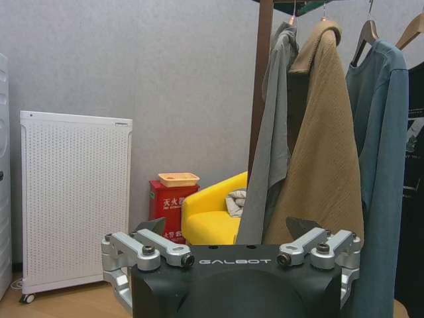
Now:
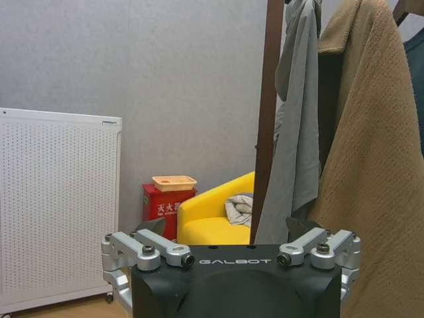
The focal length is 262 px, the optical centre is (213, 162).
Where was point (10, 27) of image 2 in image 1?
[33, 38]
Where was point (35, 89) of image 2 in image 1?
[53, 94]
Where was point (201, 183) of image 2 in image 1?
[203, 179]
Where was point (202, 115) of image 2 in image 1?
[204, 117]
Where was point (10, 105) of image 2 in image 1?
[32, 108]
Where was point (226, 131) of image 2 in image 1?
[226, 132]
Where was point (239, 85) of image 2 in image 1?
[239, 89]
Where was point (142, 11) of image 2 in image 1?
[150, 21]
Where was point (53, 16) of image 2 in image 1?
[70, 28]
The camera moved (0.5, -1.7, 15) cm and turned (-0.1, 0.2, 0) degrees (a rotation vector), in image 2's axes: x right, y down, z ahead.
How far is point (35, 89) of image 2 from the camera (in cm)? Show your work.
In image 1: (53, 94)
Lens distortion: small
Without the rotation = (53, 94) rotated by (0.1, -0.2, 0) degrees = (52, 93)
Disparity in x = 52 - 35 = 17 px
Pixels from centre = 52 - 213 = -161 px
Depth = (focal length * move right - pixels from centre * move ahead) / disparity = (262 * 0.5 - (-161) * 15) / 17 = (131 - (-2415)) / 17 = 2546 / 17 = 149.8 cm
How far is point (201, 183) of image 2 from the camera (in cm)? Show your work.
In image 1: (203, 179)
Lens distortion: small
Without the rotation = (203, 179) rotated by (0.1, -0.2, 0) degrees = (202, 179)
Disparity in y = 179 - 183 = -4 px, too small to triangulate
Depth by eye ~ 208.2 cm
